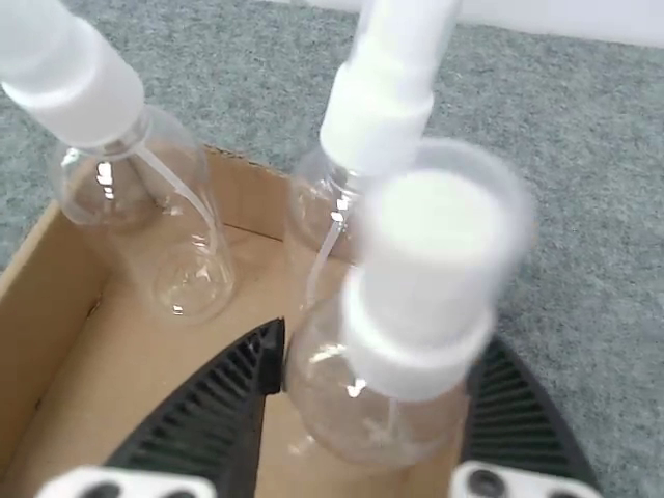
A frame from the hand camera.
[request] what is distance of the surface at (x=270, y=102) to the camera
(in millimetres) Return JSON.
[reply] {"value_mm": 356}
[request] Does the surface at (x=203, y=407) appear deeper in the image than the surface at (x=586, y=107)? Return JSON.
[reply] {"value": false}
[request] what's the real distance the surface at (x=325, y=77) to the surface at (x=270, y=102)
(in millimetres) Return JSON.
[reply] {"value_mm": 53}
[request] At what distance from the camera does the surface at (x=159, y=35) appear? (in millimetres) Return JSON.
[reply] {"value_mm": 381}
